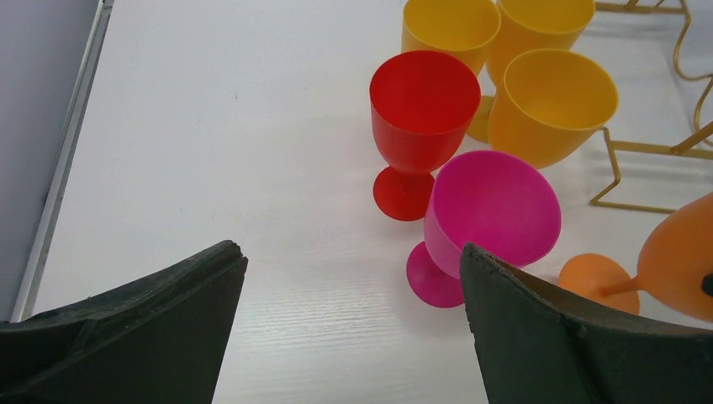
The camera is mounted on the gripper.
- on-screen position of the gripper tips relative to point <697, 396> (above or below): above
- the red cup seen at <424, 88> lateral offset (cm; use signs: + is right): 6
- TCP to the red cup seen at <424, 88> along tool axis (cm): 19
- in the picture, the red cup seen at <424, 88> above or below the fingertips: above
